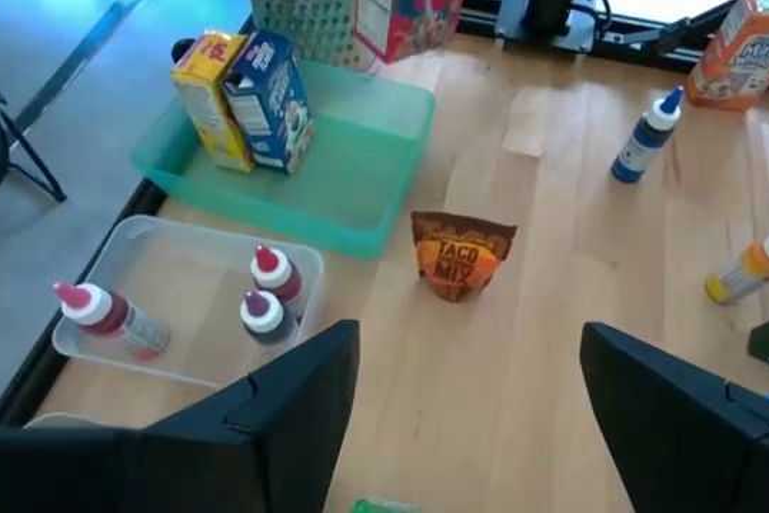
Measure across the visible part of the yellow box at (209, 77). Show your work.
Physical size ≈ 12.7 cm
Opposite edges: (207, 32), (215, 161)
Size in pixels = √((215 − 207)² + (161 − 32)²) = 129 px
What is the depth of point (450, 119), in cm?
55.3
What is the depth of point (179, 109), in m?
0.47
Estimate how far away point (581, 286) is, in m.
0.46
